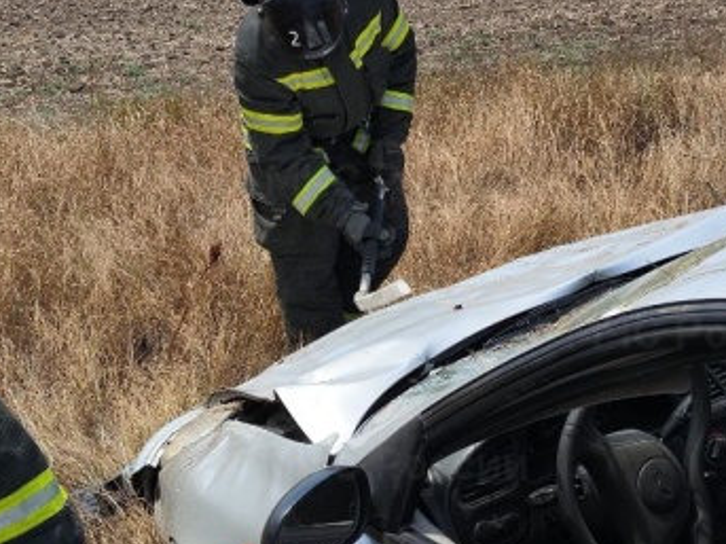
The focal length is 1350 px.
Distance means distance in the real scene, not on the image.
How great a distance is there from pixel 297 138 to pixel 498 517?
2.14 m

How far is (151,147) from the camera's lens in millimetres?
7141

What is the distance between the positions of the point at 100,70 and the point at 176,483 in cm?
961

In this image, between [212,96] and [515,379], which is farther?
[212,96]

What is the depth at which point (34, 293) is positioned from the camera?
540 cm

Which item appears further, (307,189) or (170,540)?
(307,189)

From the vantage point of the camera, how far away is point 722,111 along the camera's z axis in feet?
22.7

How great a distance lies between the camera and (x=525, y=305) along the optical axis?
2753mm

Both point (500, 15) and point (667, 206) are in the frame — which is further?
point (500, 15)

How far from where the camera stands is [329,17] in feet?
13.7

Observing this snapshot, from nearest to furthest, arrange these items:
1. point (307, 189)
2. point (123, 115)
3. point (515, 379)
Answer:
point (515, 379) < point (307, 189) < point (123, 115)

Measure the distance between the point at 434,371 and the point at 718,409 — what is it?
22.6 inches

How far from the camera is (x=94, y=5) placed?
15.8 meters

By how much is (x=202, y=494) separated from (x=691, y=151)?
415cm

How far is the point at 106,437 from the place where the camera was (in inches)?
167

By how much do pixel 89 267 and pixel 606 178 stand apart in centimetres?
237

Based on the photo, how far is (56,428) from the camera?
4330mm

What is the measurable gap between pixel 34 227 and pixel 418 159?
1818 millimetres

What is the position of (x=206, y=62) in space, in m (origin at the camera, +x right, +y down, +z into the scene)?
(-1.40, -1.88, 12.31)

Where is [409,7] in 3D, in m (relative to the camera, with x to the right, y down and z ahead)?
(0.50, -2.79, 14.33)

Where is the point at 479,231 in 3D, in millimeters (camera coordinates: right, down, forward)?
(476, -164, 5515)

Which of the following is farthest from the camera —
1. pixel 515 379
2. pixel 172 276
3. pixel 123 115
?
pixel 123 115

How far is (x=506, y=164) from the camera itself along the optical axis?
6509 mm
